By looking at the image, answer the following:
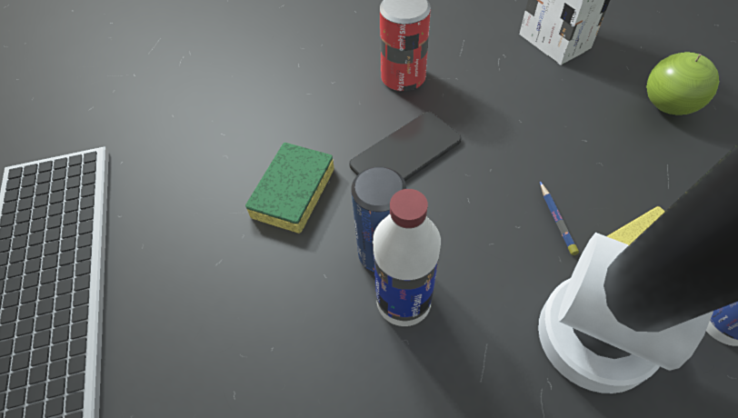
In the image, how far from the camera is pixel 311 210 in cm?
62.4

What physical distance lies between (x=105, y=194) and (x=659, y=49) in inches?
32.25

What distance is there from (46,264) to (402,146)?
0.45 metres

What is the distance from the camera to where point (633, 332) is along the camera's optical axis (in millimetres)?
413

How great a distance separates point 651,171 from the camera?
64.6 centimetres

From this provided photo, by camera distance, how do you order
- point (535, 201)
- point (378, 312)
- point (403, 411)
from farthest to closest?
1. point (535, 201)
2. point (378, 312)
3. point (403, 411)

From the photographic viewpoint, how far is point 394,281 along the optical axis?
18.01 inches

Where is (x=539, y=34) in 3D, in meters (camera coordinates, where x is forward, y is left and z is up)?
(0.768, -0.257, 0.264)

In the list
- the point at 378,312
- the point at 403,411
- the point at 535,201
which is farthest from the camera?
the point at 535,201

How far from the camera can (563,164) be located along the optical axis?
658mm

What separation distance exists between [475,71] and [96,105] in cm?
56.4

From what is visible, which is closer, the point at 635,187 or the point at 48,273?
the point at 48,273

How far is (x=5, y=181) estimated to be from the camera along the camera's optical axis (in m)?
0.66

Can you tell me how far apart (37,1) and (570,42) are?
2.962ft

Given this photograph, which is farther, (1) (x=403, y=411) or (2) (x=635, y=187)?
(2) (x=635, y=187)

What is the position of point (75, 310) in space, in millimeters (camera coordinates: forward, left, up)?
(549, 317, -110)

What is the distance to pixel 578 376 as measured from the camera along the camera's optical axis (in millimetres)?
485

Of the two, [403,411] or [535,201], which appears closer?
[403,411]

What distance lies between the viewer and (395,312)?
51.5cm

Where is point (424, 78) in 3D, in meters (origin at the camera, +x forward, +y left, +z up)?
(0.746, -0.082, 0.191)

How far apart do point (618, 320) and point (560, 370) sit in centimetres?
11.5

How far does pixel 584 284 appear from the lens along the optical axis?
0.42m

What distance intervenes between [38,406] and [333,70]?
22.03 inches
